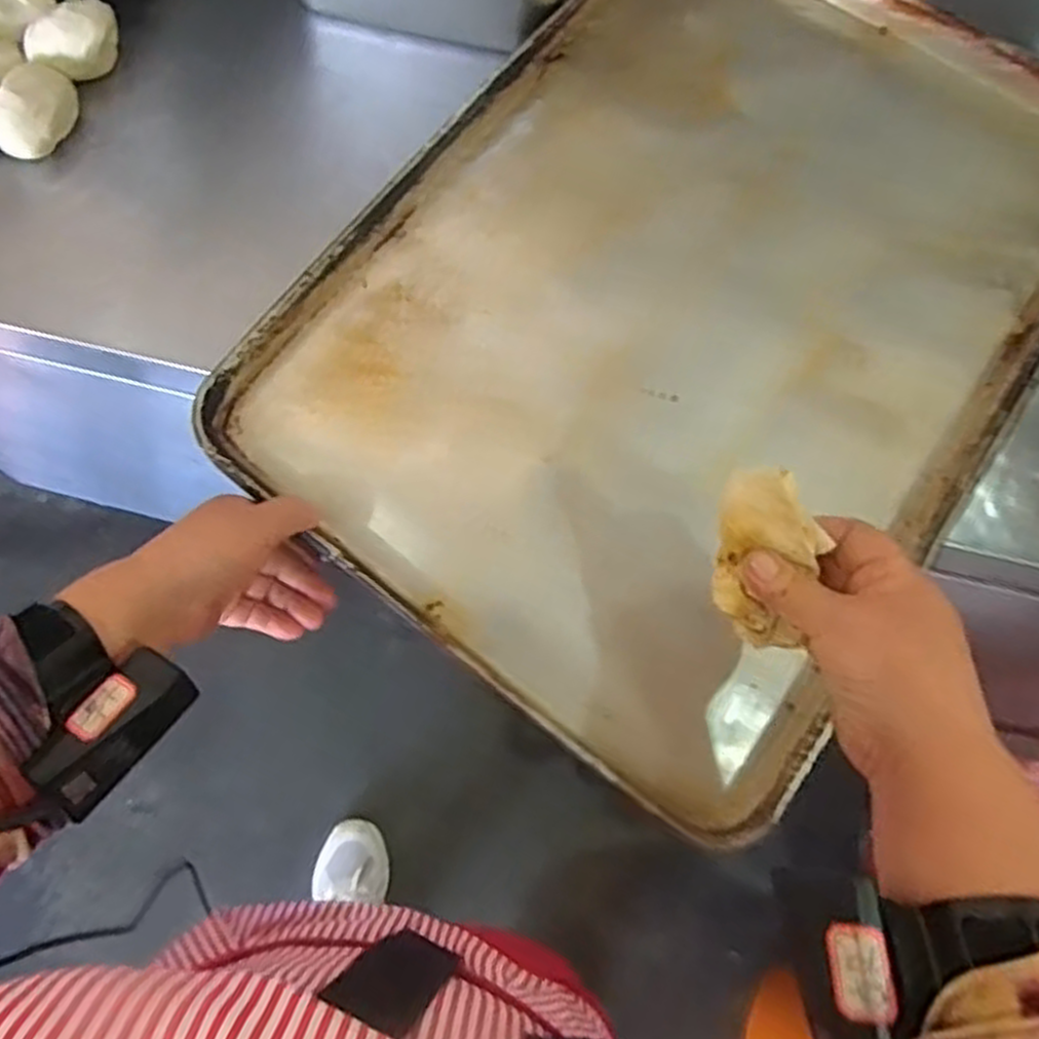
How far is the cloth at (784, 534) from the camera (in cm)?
39.3
